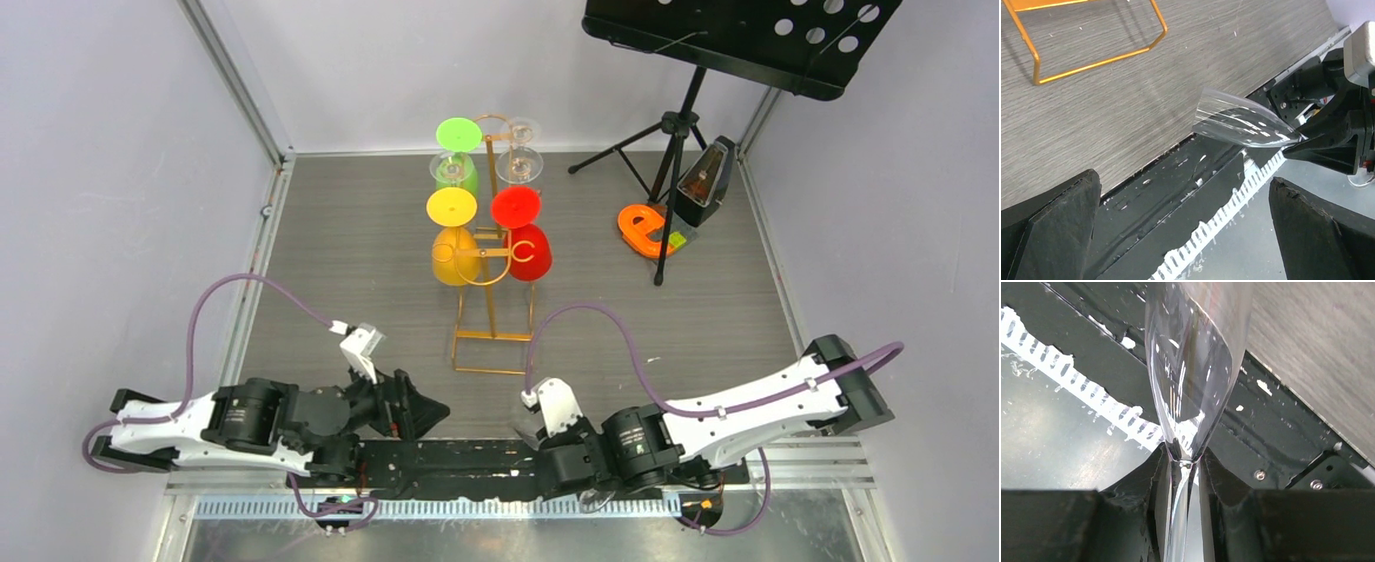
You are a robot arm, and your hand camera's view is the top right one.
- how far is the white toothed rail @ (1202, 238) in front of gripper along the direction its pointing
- 6.9 cm
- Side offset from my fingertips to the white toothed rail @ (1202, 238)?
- Right: 1.8 cm
